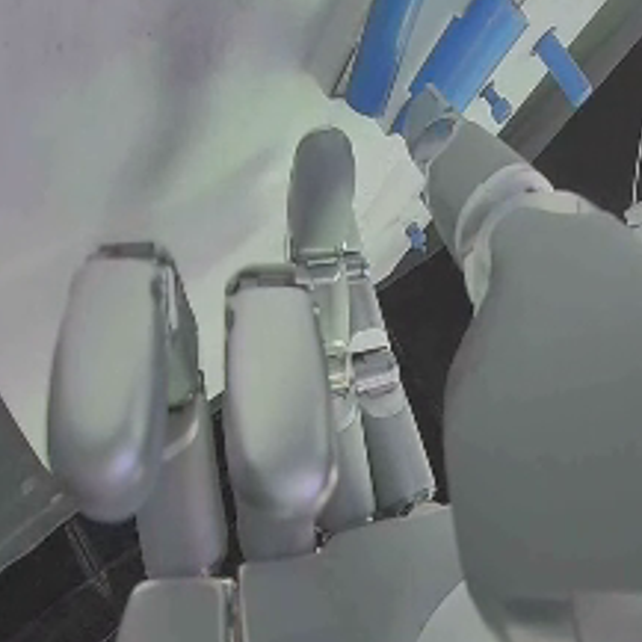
For point (x=137, y=146) and point (x=522, y=78), whose distance to the camera is larger? point (x=522, y=78)
For point (x=178, y=199) and the blue block located at (x=400, y=13), whose distance to the camera is larger? point (x=178, y=199)
For point (x=619, y=87) and point (x=214, y=211), whose distance to the camera is larger? point (x=619, y=87)
is the camera less than 20 cm away from point (x=178, y=131)
Return a boolean. true
how far is point (x=619, y=87) from the blue block located at (x=400, y=13) in real life
In centimetres, please. Number only. 68.0
